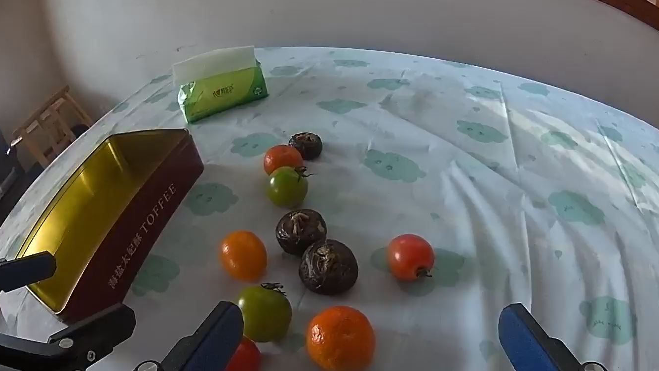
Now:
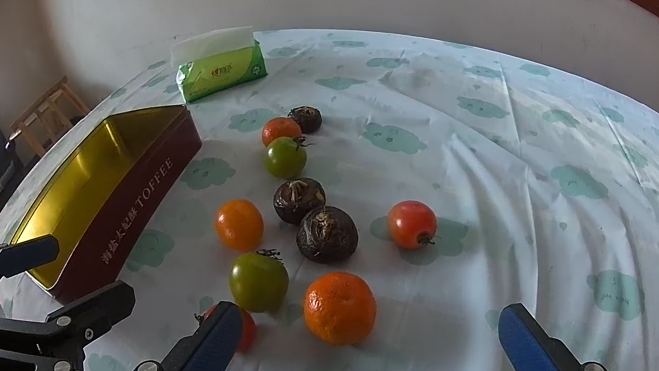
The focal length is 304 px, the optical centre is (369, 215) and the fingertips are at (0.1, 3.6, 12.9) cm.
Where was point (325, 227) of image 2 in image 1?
[326, 262]
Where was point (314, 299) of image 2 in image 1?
[317, 333]
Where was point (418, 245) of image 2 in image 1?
[416, 277]
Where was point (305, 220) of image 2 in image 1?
[307, 253]
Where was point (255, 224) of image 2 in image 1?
[259, 256]
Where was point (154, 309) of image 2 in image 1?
[156, 334]
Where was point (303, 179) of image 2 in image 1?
[304, 211]
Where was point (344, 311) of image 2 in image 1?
[346, 345]
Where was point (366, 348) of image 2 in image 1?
out of view
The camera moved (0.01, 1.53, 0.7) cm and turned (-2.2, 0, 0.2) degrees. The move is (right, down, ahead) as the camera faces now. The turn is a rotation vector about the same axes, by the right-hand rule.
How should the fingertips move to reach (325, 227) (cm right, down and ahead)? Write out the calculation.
In image 1: (326, 262)
Lens distortion: small
Corrected for the turn = (326, 262) rotated by (2.2, 0, -0.2) degrees = (326, 250)
Shift in y = 250 − 227 = 23 px
Pixels from centre = 250 − 215 = 35 px
Depth = (focal length × move down − pixels from centre × move ahead) / shift = (304 × 1.53 − 35 × 0.7) / 23 = (465.12 − 24.5) / 23 = 440.62 / 23 = 19.2 cm
Right of the camera = (x − centre x) × depth / focal length = (325 − 369) × 19.2 / 304 = -2.8 cm
Down from the camera = (y − centre y) × depth / focal length = (227 − 215) × 19.2 / 304 = 0.8 cm
Offset = (right, down, depth) − fingertips = (-2.8, 0.8, 19.2) − (0.1, 3.6, 12.9) = (-2.9, -2.8, 6.3) cm
Would the fingertips close on that exact spot? no
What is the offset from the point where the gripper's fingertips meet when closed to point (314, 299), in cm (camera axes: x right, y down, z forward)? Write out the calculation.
In image 1: (317, 333)
Lens distortion: too large to triangulate
Estimated depth ≈ 15.3 cm
Right of the camera ≈ -2.9 cm
Down from the camera ≈ 4.4 cm
Offset = (right, down, depth) − fingertips = (-2.9, 4.4, 15.3) − (0.1, 3.6, 12.9) = (-3.0, 0.8, 2.4) cm
Would the fingertips close on that exact spot? no
